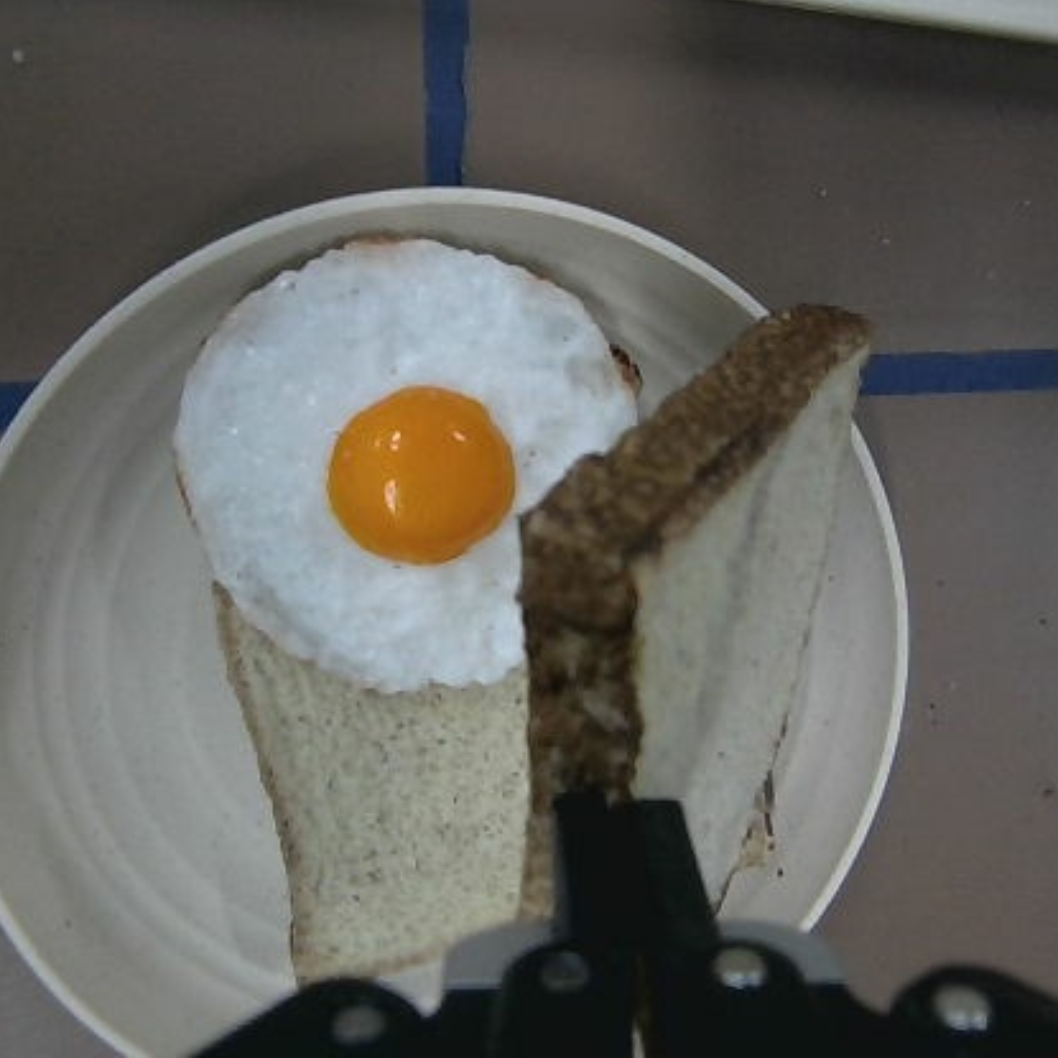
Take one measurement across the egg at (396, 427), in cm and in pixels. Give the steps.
Physical size ≈ 8.7 cm
Edges: (291, 653), (478, 254)
Size in pixels = √((478 - 291)² + (653 - 254)²) = 441 px
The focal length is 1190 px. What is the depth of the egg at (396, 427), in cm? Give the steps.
Distance from the camera = focal length · physical size / size in pixels = 1190 · 8.7 / 441 = 23.5 cm
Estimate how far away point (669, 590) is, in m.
0.151
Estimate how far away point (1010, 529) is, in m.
0.292
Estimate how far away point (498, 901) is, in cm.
25.1
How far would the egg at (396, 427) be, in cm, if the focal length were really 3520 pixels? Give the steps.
Distance from the camera = focal length · physical size / size in pixels = 3520 · 8.7 / 441 = 69.4 cm
